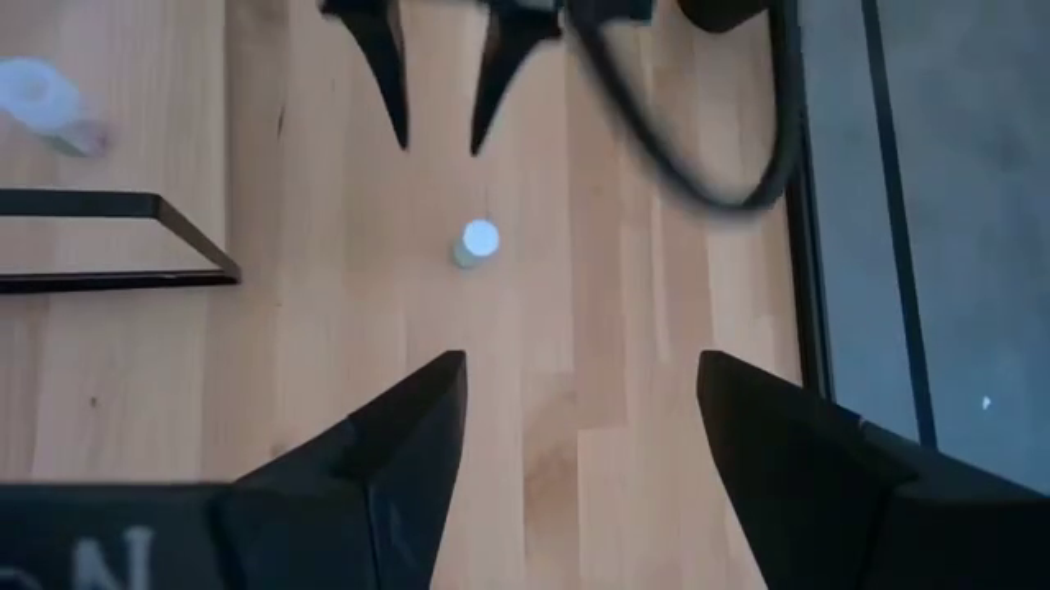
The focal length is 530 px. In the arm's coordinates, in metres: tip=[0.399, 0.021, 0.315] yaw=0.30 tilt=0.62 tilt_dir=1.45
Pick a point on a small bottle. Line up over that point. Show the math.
Small bottle: at (41, 100)
Going straight down, the gripper lands at: (426, 393)
Gap right in the picture ≈ -0.221 m
Gap up in the picture ≈ 0.150 m
Picture right, in the arm's axes = (cos(yaw), sin(yaw)) = (cos(0.30), sin(0.30)) = (0.955, 0.296)
Picture up, in the arm's axes = (-sin(yaw), cos(yaw)) = (-0.296, 0.955)
Move = gap right × picture right + gap up × picture up = -0.221 × (0.955, 0.296) + 0.150 × (-0.296, 0.955) = (-0.255, 0.078) m
New position = tip + move = (0.399, 0.021) + (-0.255, 0.078) = (0.144, 0.099) m
Length of the move = √((-0.255)² + 0.078²) = 0.267 m
Lined up before the move (within 0.02 m)? 0.267 ≥ 0.02, so no
